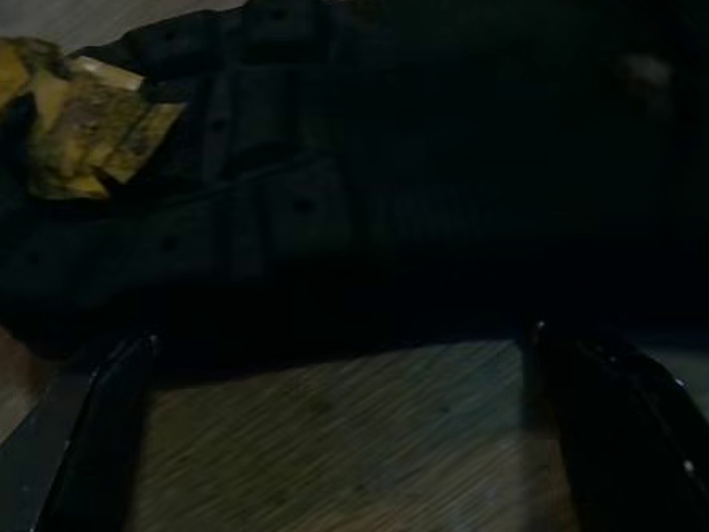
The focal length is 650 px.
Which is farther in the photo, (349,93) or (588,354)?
(349,93)

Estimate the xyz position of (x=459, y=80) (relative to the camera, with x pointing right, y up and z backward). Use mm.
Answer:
(19, 33, -119)

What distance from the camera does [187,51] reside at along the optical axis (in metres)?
0.129

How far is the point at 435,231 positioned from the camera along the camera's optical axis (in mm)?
102

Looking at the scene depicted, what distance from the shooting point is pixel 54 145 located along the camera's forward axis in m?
0.118

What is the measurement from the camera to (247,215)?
10.8cm

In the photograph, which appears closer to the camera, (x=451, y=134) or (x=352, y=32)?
(x=451, y=134)

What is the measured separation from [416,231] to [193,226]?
37 millimetres

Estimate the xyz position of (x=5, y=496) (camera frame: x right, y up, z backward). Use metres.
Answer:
(-0.036, -0.024, -0.066)

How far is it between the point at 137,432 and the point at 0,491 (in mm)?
31

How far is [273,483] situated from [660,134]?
3.35 inches

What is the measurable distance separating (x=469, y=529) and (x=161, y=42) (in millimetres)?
108

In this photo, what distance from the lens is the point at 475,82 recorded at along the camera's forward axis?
0.118m

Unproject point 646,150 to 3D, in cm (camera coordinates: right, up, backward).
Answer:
(4.3, 1.7, -10.0)

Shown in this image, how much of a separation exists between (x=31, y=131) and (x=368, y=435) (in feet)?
0.278

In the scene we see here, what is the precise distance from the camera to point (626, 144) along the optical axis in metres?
0.102

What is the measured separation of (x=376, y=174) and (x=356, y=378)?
0.038m

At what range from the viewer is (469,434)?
11.3cm

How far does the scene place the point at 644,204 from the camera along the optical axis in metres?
0.096

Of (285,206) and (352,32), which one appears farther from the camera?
(352,32)

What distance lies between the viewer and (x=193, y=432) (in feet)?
0.407
